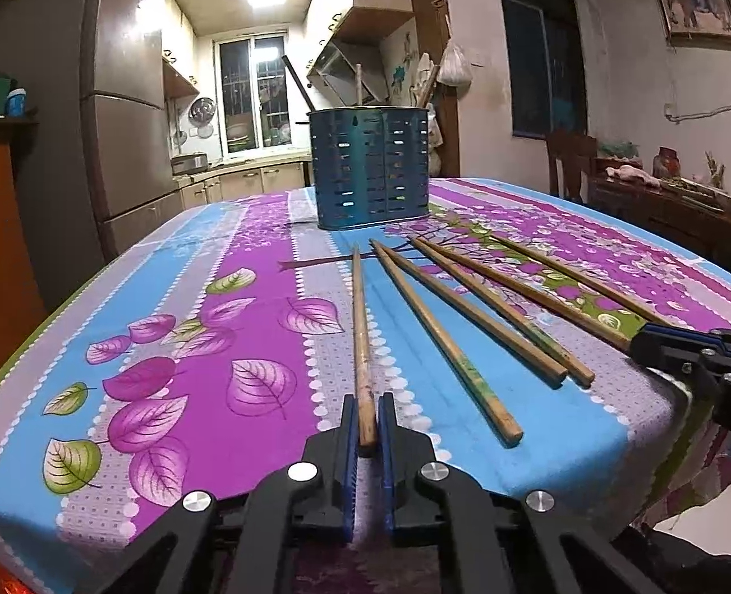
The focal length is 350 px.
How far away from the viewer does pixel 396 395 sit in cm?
14.2

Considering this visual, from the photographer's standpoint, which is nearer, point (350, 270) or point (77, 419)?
point (77, 419)

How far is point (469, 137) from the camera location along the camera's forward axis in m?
1.538

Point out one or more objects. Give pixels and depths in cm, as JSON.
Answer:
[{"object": "blue slotted holder", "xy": [370, 167], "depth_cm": 37.4}, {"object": "tablecloth", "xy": [564, 426], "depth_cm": 11.4}]

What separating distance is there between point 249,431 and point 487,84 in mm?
1888

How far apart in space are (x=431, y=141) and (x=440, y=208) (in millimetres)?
1290

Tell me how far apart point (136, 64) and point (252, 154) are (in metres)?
2.617

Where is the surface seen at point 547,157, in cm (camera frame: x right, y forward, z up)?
(109.1, 175.8, 85.6)

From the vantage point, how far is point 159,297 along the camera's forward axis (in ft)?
0.848

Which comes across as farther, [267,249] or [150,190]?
[150,190]

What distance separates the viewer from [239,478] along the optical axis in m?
0.105

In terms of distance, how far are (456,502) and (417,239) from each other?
0.277 metres

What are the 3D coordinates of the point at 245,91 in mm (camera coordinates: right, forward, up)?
(-1249, 3005, 2167)

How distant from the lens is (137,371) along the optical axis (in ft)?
0.537

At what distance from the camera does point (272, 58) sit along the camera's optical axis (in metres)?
2.937

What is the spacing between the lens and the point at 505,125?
1.582 m

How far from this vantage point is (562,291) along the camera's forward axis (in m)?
0.220
